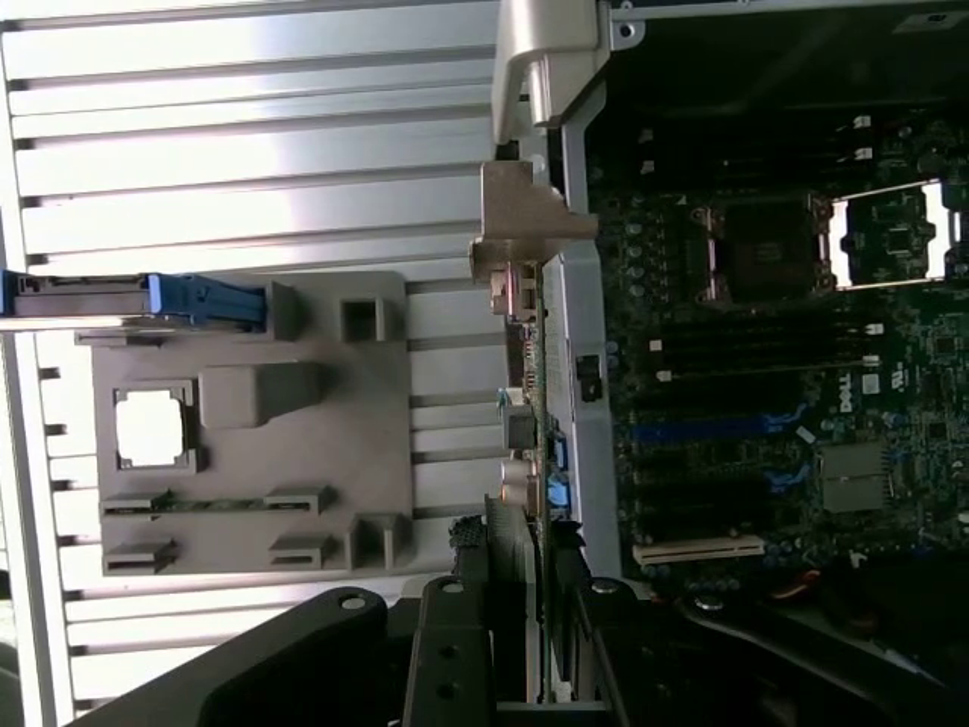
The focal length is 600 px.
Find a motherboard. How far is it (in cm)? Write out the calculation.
Pixel: (789, 321)
Opposite edges: (778, 114), (786, 577)
Apparent span = √((786 − 778)² + (577 − 114)²) = 463 px
Actual span ≈ 31.2 cm
Depth = focal length × actual span / apparent span = 600 × 31.2 / 463 = 40.4 cm
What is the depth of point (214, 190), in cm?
41.5
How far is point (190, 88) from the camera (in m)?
0.412
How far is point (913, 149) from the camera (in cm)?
40.0
